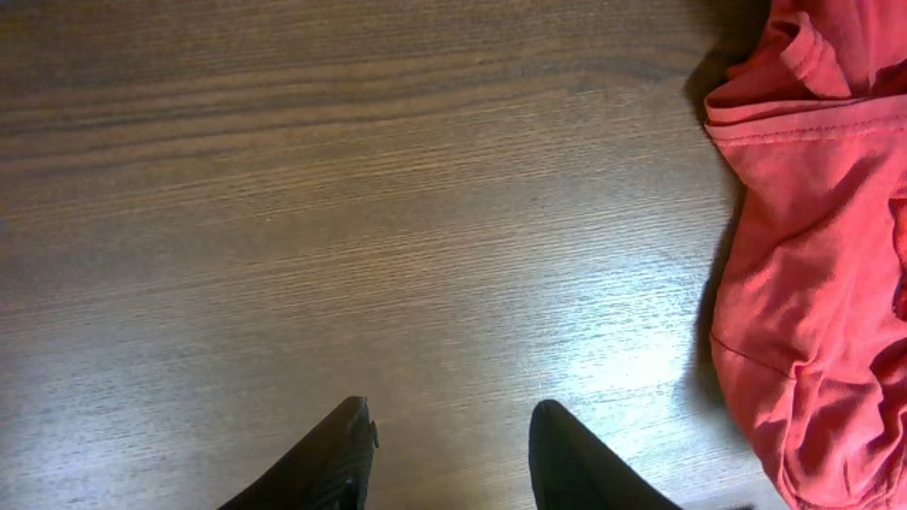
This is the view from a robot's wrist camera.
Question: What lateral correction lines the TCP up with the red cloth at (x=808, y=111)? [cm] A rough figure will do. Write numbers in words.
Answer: Right seventeen centimetres.

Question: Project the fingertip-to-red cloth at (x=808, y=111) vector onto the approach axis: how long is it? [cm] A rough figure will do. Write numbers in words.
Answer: Fifteen centimetres.

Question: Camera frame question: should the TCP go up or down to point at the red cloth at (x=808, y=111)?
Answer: Up.

